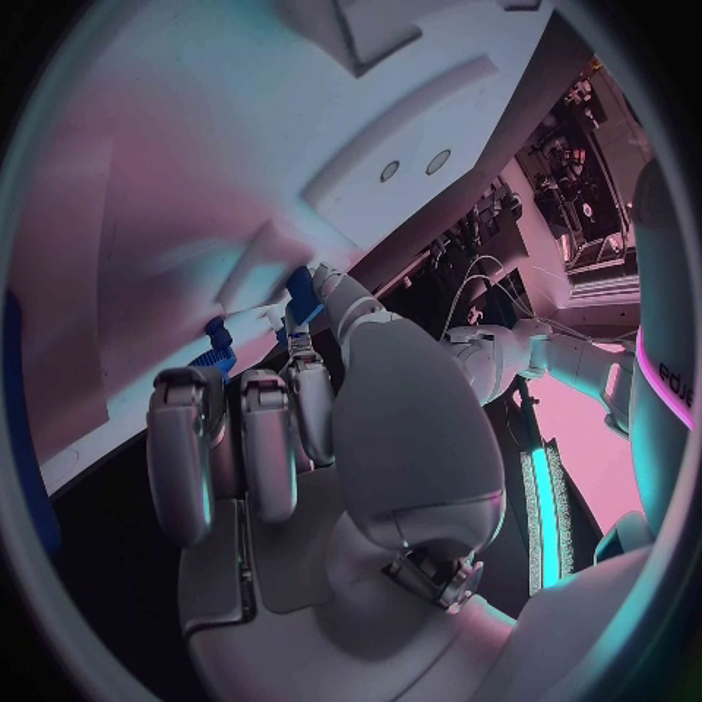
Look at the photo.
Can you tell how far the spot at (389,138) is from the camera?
Approx. 2.6 inches.
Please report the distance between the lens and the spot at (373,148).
Approx. 2.8 inches.
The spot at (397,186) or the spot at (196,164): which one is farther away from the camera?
The spot at (397,186).
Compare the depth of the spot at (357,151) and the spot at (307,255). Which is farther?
The spot at (307,255).
